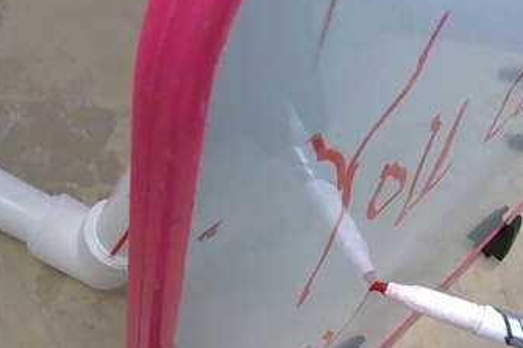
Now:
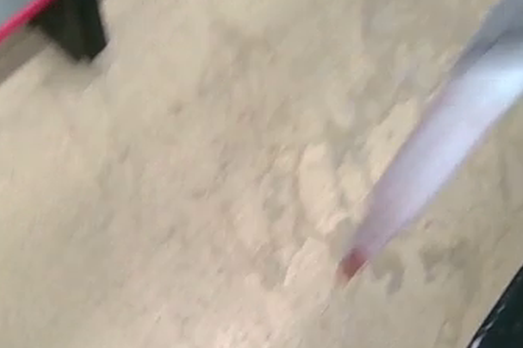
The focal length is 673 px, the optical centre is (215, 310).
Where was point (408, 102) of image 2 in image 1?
out of view
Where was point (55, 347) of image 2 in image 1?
out of view
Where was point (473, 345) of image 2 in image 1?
out of view
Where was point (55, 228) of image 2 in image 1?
out of view
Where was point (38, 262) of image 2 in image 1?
out of view
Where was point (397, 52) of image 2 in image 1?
out of view
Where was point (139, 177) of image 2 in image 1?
out of view
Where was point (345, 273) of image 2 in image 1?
out of view
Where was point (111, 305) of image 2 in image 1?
out of view
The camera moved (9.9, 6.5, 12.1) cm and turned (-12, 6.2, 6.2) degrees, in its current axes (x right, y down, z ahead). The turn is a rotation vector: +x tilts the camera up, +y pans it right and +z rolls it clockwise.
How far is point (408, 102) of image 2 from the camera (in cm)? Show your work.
Match in image 1: out of view, so can't triangulate
Estimated depth ≈ 34.9 cm
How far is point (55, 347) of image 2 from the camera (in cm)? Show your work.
Match in image 1: out of view, so can't triangulate
Estimated depth ≈ 25.0 cm
